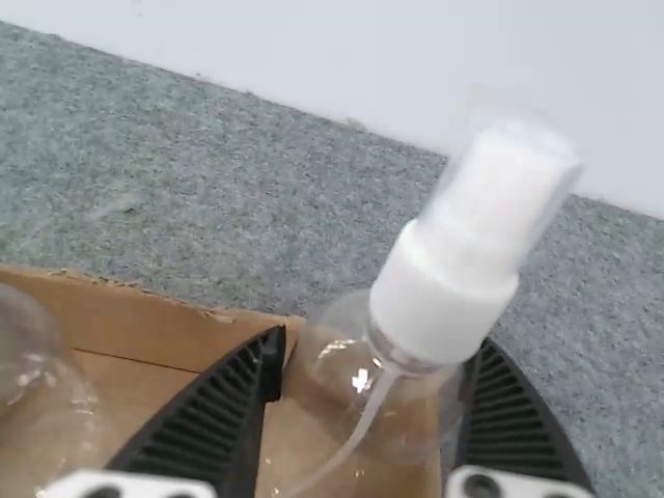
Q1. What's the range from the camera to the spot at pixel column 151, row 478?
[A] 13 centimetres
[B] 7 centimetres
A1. B

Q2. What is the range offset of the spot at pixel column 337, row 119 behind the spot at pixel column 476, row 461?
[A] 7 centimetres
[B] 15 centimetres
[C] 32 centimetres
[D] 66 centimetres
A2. C

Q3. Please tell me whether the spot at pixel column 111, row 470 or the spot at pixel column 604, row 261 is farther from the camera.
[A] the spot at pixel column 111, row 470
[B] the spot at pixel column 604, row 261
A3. B

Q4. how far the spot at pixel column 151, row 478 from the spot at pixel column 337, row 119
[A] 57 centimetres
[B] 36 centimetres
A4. B

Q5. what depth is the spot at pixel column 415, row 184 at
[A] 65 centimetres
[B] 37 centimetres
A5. B

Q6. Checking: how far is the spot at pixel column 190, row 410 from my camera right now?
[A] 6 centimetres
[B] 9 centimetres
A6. B

